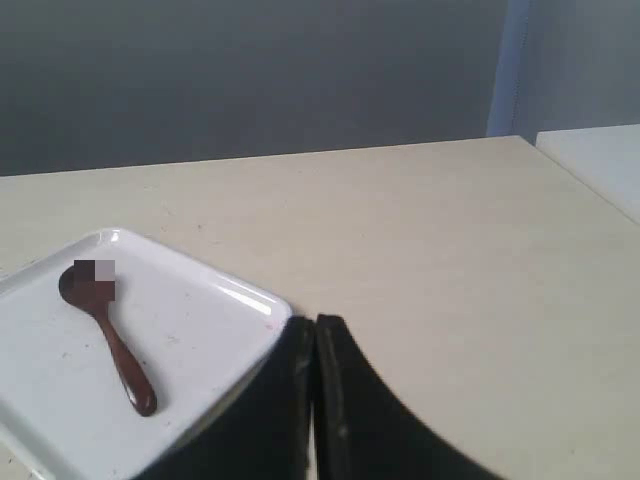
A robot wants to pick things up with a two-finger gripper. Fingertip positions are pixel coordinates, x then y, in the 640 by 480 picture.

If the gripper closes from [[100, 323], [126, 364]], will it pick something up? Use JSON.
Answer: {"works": false, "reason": "too_narrow"}

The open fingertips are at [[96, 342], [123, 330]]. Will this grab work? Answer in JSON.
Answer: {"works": true}

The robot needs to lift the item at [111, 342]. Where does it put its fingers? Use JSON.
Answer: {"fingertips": [[88, 346], [129, 326]]}

